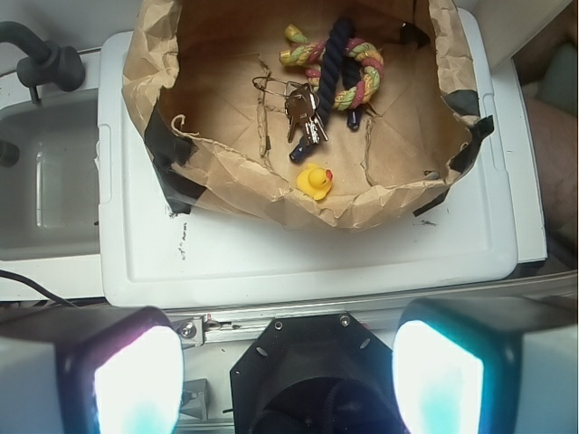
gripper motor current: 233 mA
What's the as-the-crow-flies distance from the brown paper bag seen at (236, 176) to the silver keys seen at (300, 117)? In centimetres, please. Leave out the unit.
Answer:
14.0
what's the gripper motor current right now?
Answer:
the gripper motor current is 233 mA.
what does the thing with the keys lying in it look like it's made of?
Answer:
it looks like it's made of crumpled brown paper, with some dark tape on it.
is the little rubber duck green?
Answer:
no, the little duck is yellow.
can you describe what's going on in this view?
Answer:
an open container sits on a white plastic surface, holding a bunch of keys, a small toy duck and some knotted rope. there's a grey sink with a dark faucet off to the left. parts of the gripper, with bright glowing lights, show along the bottom.
